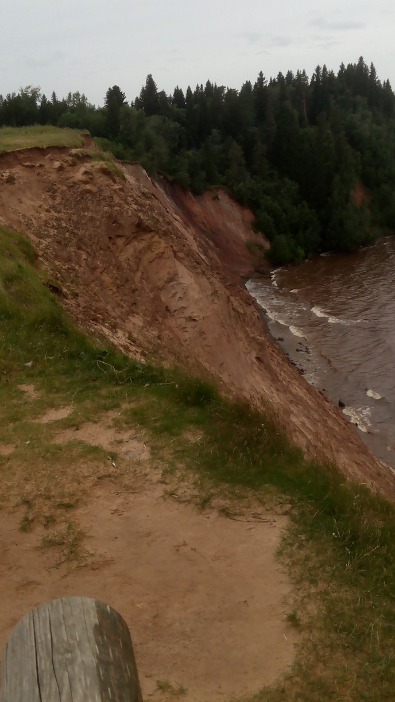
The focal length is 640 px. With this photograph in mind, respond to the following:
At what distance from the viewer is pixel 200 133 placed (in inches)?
2099

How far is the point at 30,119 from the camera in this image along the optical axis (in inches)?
1401

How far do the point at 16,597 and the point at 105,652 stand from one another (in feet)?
8.95

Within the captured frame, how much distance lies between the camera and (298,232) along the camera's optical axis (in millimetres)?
49542

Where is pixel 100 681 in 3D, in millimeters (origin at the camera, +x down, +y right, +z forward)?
(1273, -376, 2520)

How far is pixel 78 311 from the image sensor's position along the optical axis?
12.6 metres

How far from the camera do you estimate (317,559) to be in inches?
220

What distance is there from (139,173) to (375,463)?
48.8 feet

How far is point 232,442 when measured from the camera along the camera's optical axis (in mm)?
7079

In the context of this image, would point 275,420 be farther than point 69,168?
No

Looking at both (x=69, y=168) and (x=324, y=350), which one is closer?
(x=69, y=168)

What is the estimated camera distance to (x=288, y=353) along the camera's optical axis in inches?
1061

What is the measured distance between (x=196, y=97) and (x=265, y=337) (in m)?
39.8

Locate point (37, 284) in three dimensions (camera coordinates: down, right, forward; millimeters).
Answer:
(-1255, -2995, 11976)

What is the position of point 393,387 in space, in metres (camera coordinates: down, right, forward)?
(1.31, 7.06, 23.06)

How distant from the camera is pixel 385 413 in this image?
20.9m

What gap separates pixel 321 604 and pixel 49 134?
19.8m

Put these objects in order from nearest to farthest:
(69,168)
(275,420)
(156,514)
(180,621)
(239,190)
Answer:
1. (180,621)
2. (156,514)
3. (275,420)
4. (69,168)
5. (239,190)

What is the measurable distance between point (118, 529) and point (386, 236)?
5385 cm

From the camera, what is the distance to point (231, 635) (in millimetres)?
4795

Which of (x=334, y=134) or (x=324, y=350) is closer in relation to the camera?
(x=324, y=350)

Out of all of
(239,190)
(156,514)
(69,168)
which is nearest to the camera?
(156,514)

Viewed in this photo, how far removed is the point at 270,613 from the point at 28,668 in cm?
281
